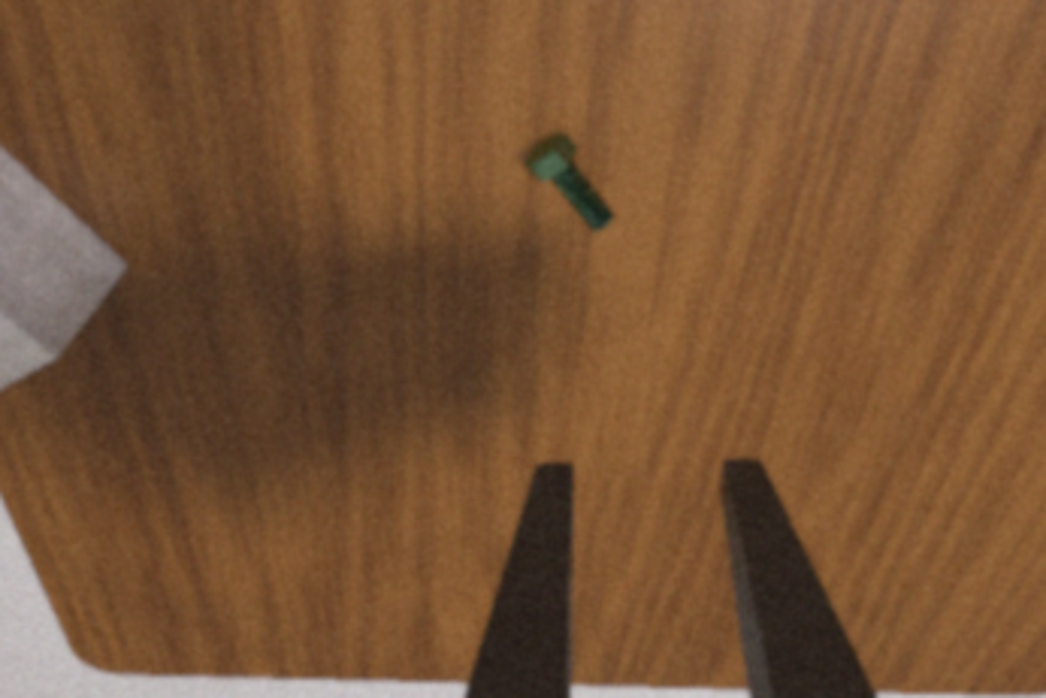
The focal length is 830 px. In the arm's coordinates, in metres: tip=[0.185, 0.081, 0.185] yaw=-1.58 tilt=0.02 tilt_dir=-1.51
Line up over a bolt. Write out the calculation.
Bolt: pixel (569, 179)
Where the gripper would land: (615, 169)
Gap right in the picture ≈ -0.012 m
Gap up in the picture ≈ 0.002 m
Picture right, in the arm's axes = (cos(yaw), sin(yaw)) = (cos(-1.58), sin(-1.58)) = (-0.009, -1.000)
Picture up, in the arm's axes = (-sin(yaw), cos(yaw)) = (1.000, -0.009)
Move = gap right × picture right + gap up × picture up = -0.012 × (-0.009, -1.000) + 0.002 × (1.000, -0.009) = (0.002, 0.012) m
Target = tip + move = (0.185, 0.081) + (0.002, 0.012) = (0.187, 0.093) m
Distance to move = √(0.002² + 0.012²) = 0.012 m
Lined up before the move (within 0.02 m)? 0.012 < 0.02, so yes
